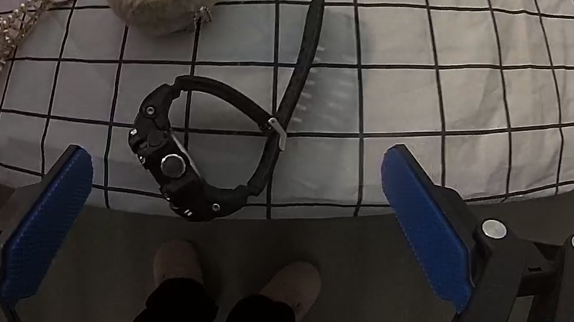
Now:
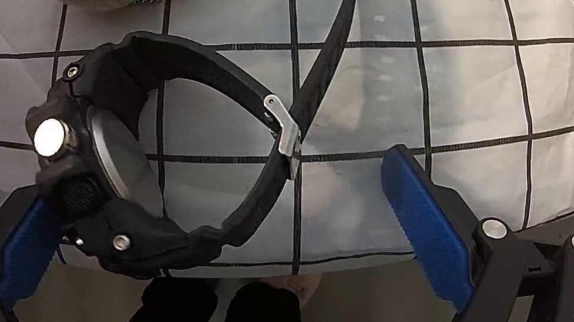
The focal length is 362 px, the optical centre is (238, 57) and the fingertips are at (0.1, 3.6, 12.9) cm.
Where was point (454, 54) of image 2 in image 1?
[384, 74]
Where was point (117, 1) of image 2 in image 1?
[166, 29]
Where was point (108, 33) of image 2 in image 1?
[157, 50]
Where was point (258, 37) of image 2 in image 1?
[252, 58]
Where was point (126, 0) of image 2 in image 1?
[172, 29]
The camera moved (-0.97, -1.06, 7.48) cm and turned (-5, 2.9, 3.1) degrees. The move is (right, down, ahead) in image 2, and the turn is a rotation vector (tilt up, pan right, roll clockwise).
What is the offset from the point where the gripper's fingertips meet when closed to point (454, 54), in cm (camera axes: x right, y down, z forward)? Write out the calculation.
Match in image 1: (384, 74)
Lens distortion: too large to triangulate
Depth ≈ 11.8 cm
Right of the camera ≈ 8.1 cm
Down from the camera ≈ -0.1 cm
From the fingertips = (right, down, depth) − fingertips = (8.1, -0.1, 11.8) − (0.1, 3.6, 12.9) = (8.0, -3.7, -1.1) cm
Between the fingers? no
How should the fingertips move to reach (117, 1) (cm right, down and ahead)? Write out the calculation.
Match in image 1: (166, 29)
Lens distortion: too large to triangulate
Depth ≈ 12.0 cm
Right of the camera ≈ -4.2 cm
Down from the camera ≈ -2.0 cm
From the fingertips = (right, down, depth) − fingertips = (-4.2, -2.0, 12.0) − (0.1, 3.6, 12.9) = (-4.3, -5.6, -0.9) cm
Between the fingers? no
